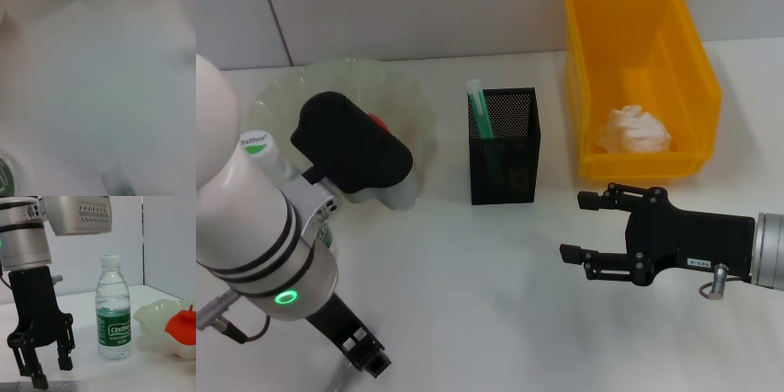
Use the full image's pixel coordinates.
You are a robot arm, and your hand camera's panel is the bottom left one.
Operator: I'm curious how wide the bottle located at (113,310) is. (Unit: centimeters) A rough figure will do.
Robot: 6 cm
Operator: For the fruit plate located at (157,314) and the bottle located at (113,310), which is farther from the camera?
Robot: the fruit plate
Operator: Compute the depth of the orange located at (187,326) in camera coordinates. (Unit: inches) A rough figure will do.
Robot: 17 in
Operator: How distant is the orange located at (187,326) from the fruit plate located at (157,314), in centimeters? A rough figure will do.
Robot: 12 cm
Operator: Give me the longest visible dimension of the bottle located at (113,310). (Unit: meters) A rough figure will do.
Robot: 0.18 m
